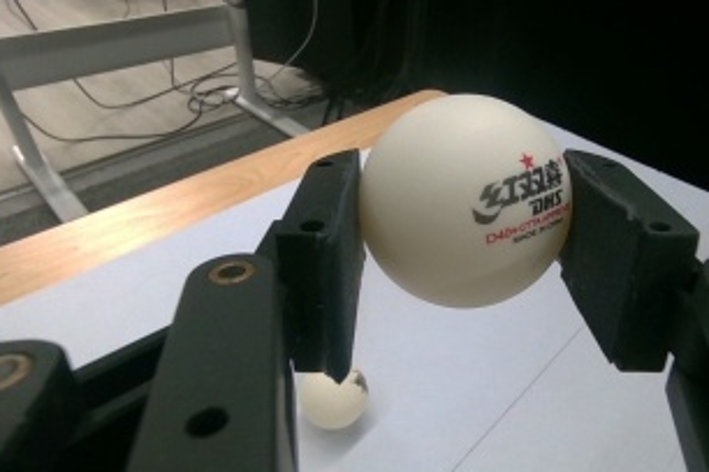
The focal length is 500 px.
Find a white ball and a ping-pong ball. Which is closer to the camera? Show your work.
White ball: at (332, 403), depth ≈ 27.8 cm
Ping-pong ball: at (464, 174), depth ≈ 9.6 cm
Compare the depths: 9.6 < 27.8
Closer: ping-pong ball
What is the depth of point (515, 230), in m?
0.098
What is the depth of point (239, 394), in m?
0.055
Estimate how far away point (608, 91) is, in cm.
128.5
